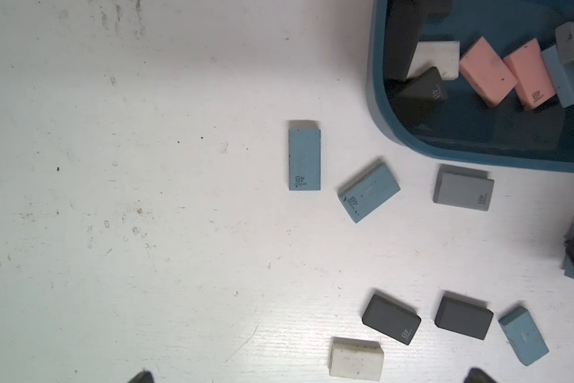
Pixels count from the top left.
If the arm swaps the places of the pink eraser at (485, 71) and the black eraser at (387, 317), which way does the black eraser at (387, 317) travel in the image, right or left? Right.
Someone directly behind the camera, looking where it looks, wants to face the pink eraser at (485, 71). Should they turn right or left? Right.
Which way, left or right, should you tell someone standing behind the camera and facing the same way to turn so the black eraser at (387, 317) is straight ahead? Right.
